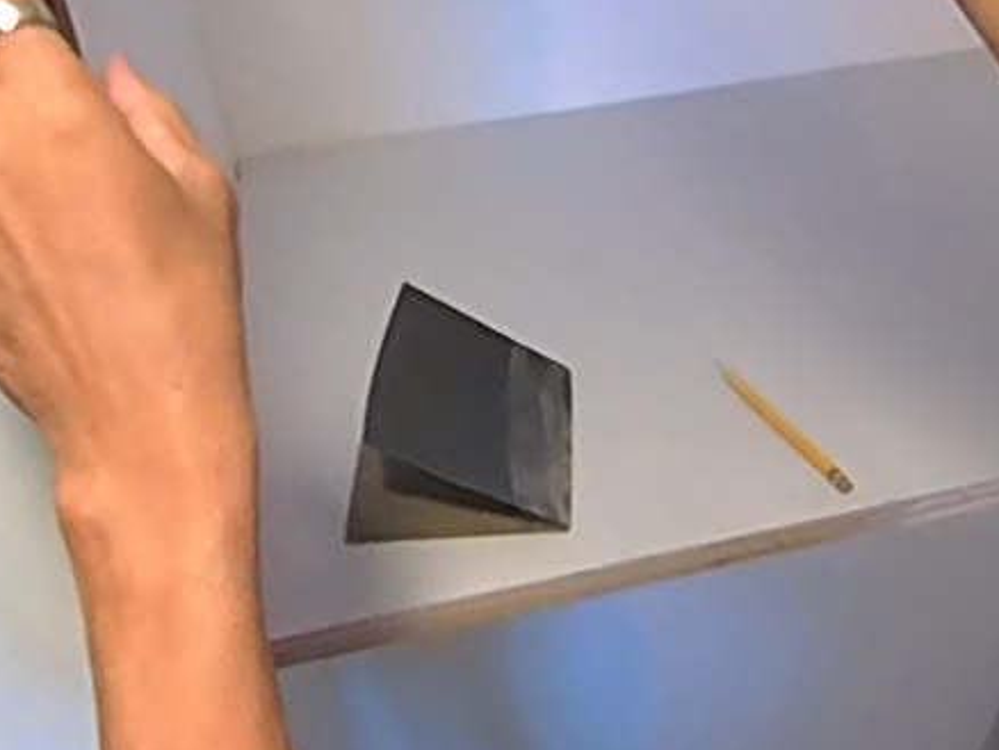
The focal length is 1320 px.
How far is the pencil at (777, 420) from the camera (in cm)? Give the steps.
Edge pixels: (717, 365), (852, 491)
Real size across the line of sight ~ 10.3 cm
Size in the image = sqrt((852 - 717)**2 + (491 - 365)**2) = 185 px
Depth = focal length * real size / size in the image = 1320 * 10.3 / 185 = 73.5 cm
